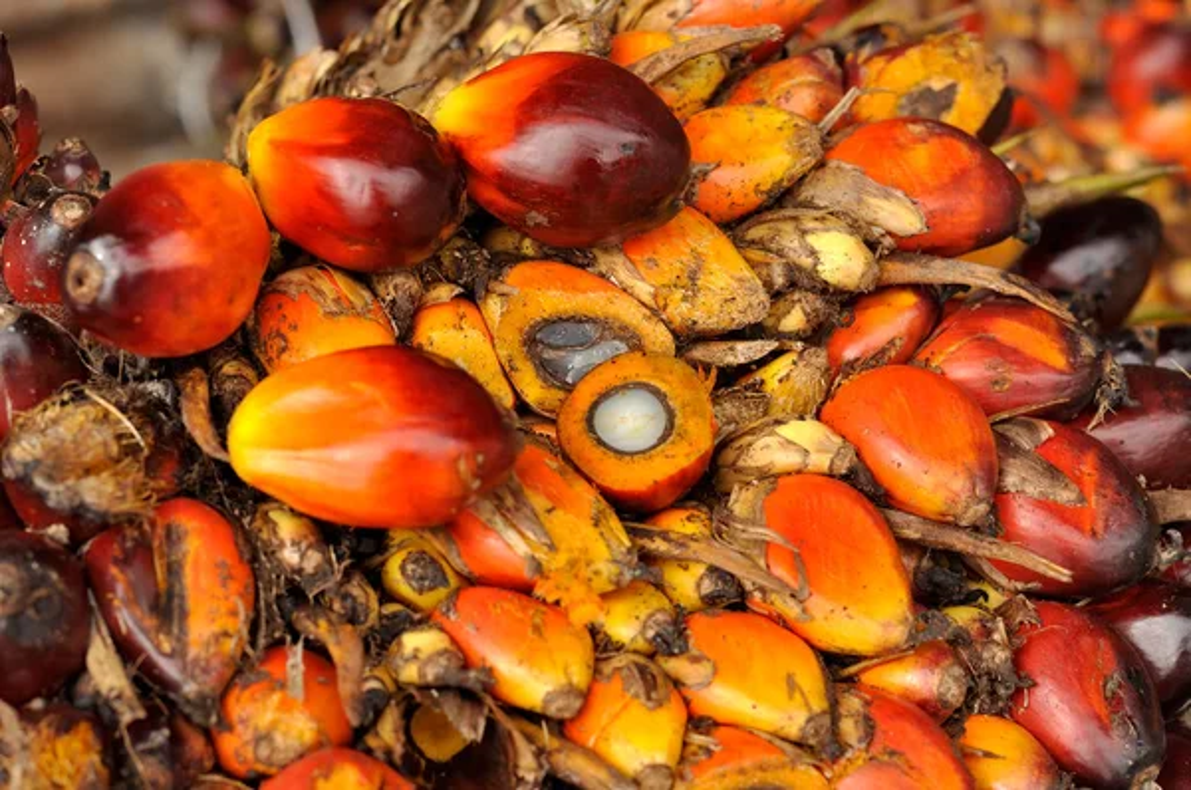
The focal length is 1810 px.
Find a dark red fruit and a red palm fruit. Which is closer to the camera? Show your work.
Dark red fruit: pixel (1098, 257), depth ≈ 34.1 cm
Red palm fruit: pixel (382, 435), depth ≈ 23.8 cm
Comparison: 23.8 < 34.1
Closer to the camera: red palm fruit
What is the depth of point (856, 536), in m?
0.262
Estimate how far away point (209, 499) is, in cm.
25.5
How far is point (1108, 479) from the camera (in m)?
0.284
